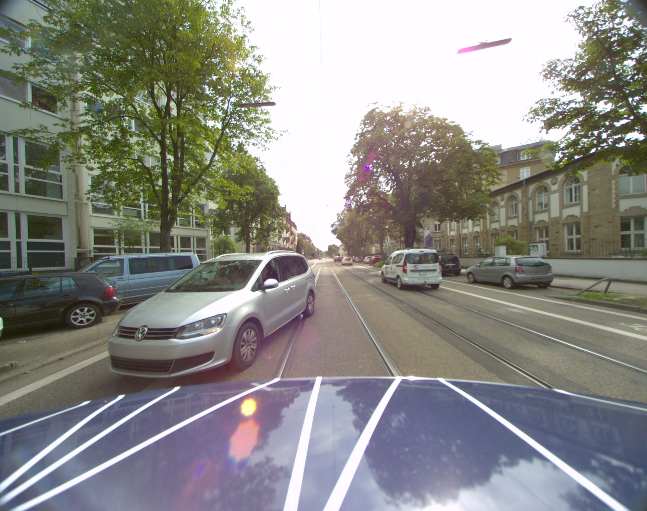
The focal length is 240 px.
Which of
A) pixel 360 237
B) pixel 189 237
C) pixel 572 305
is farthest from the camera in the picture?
pixel 360 237

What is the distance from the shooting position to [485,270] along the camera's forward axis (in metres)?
11.7

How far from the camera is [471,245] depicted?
100ft

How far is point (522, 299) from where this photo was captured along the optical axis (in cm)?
863

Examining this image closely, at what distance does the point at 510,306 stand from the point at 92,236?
2434 centimetres

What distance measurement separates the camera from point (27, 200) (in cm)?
1152

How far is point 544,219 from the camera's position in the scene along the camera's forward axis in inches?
814

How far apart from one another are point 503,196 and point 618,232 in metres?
10.00

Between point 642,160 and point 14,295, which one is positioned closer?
point 14,295

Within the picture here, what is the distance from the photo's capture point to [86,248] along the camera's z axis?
1623cm

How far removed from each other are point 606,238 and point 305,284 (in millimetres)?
22213

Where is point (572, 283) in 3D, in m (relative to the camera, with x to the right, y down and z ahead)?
(11.51, 1.32, 11.17)

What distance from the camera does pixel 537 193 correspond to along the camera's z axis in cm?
2140

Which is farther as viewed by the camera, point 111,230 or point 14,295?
point 111,230

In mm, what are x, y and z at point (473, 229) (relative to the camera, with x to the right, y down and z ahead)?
(18750, -3206, 30134)

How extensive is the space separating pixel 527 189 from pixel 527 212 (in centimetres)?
205

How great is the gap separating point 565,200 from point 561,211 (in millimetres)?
860

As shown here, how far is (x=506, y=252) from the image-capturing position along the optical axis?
1718 centimetres

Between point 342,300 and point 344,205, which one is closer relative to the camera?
point 342,300

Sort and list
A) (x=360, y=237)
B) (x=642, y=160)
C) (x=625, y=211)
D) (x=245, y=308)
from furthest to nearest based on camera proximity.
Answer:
(x=360, y=237), (x=625, y=211), (x=642, y=160), (x=245, y=308)

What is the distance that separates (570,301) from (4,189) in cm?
2403

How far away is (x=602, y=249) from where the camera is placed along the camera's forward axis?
1640 centimetres

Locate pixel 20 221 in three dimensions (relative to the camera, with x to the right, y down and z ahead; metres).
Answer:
(-14.88, -1.65, 11.33)
